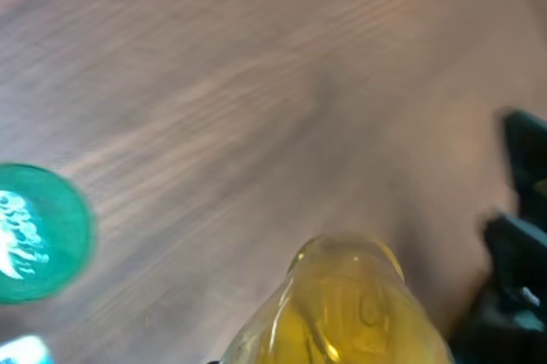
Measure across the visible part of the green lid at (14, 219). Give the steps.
Real span ≈ 6.4 cm
Endpoints: (3, 302), (22, 165)
Apparent span = √((22 − 3)² + (302 − 165)²) = 138 px
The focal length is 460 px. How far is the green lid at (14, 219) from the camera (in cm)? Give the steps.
Distance = focal length × real span ÷ apparent span = 460 × 6.4 ÷ 138 = 21.3 cm
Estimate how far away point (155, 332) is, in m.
0.32
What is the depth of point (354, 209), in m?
0.46
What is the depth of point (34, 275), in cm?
21.1
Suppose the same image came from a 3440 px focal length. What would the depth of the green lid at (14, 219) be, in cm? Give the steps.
Distance = focal length × real span ÷ apparent span = 3440 × 6.4 ÷ 138 = 159.5 cm
